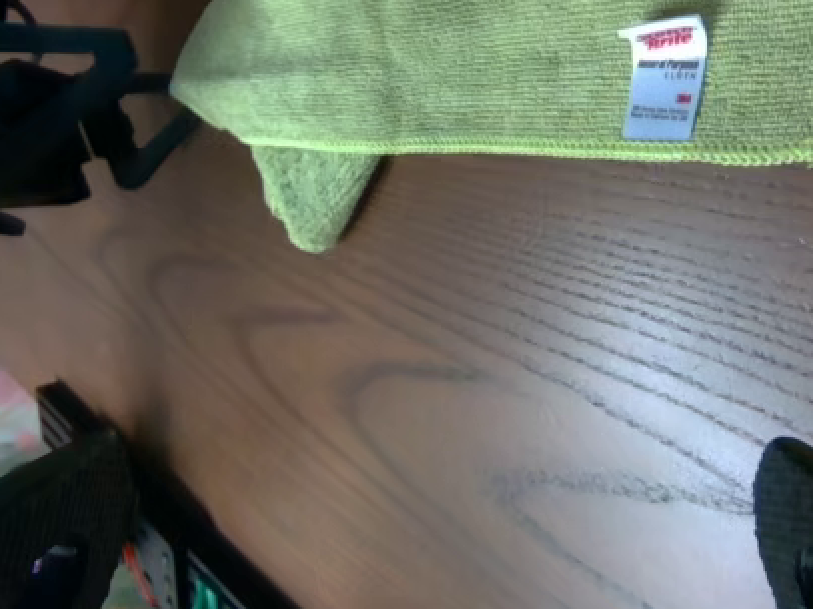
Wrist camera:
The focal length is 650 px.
L/R of the white tag w.r.t. gripper - right
the cloth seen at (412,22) in-plane fingertip correction - left 0.4 inches, up 1.9 inches
the white tag forward offset from fingertips along the gripper's axis - 4.4 inches
the cloth offset from the jaw tips along pointing direction - 6.8 inches
